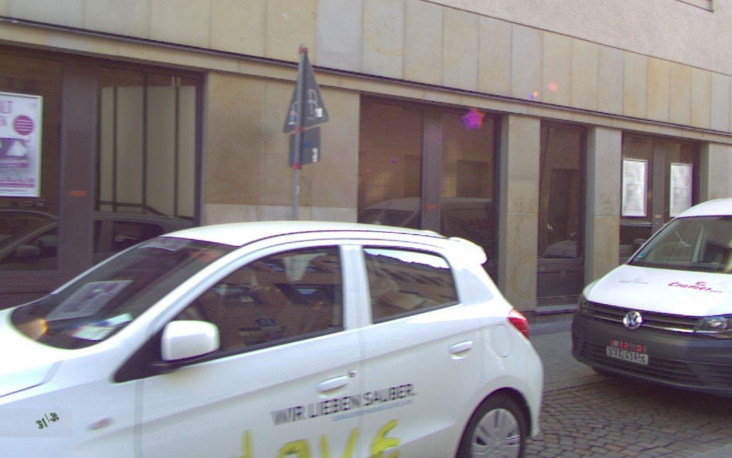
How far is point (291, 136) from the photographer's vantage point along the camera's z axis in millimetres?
5948

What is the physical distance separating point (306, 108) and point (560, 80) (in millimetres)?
4457

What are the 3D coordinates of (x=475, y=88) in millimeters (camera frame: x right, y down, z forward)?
(1377, -1735, 8012)

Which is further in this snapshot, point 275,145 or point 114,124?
point 275,145

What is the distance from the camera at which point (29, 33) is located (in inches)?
191

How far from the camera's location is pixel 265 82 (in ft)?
20.5

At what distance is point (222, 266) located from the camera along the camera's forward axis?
2.62 meters

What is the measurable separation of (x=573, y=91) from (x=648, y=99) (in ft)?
5.89

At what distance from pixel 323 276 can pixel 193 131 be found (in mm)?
3321

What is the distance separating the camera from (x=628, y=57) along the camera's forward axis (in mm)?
9860

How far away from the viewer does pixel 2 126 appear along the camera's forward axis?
16.1 feet

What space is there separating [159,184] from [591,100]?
6.53 meters

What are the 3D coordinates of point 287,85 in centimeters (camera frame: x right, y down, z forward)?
(-85, -147, 639)

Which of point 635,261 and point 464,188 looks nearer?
point 635,261

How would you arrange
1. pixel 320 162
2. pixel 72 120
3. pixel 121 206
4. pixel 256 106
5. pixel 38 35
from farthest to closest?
1. pixel 320 162
2. pixel 256 106
3. pixel 121 206
4. pixel 72 120
5. pixel 38 35

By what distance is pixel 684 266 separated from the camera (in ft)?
19.1

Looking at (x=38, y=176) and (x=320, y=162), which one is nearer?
(x=38, y=176)

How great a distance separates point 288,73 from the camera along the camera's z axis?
6.34 metres

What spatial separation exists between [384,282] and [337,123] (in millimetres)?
3304

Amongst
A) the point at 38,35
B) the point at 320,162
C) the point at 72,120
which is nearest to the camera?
the point at 38,35

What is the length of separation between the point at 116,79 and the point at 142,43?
1.42 ft

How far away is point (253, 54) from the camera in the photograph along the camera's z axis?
20.2 ft

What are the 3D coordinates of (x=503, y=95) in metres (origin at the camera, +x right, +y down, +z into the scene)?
(1.79, -1.70, 8.29)
